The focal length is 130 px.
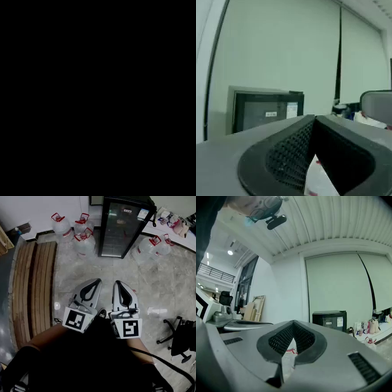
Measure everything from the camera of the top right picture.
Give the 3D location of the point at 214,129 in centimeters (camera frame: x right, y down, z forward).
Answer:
(-77.2, 34.7, 129.8)

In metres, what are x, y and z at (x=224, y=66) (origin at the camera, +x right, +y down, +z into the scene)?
(-0.688, -0.278, 1.247)

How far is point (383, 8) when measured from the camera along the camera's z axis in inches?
89.21

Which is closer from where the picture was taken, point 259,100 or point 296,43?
point 259,100

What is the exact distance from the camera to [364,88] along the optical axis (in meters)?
2.695

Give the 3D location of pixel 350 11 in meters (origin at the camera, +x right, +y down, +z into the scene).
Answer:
(1.160, -1.714, 2.160)

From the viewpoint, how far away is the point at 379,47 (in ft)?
9.569

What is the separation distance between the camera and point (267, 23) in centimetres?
139.6

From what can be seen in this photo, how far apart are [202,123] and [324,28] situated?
2.004 metres

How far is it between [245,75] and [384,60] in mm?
3535

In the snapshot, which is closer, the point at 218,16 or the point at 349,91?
the point at 218,16

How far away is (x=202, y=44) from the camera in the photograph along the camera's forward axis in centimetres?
96.9

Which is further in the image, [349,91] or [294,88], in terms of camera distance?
[349,91]

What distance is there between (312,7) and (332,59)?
0.912 m

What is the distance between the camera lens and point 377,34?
9.340 ft

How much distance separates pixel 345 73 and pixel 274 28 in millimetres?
1503

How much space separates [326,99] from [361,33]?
5.631 ft

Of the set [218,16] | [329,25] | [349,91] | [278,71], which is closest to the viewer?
[218,16]

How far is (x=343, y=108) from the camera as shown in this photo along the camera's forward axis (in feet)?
8.238

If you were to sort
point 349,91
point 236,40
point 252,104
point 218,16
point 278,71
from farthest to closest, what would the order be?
1. point 349,91
2. point 278,71
3. point 236,40
4. point 218,16
5. point 252,104

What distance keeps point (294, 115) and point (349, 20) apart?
7.820 ft

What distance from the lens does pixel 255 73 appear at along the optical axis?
143.9cm

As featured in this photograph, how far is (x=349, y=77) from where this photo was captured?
2.365 metres
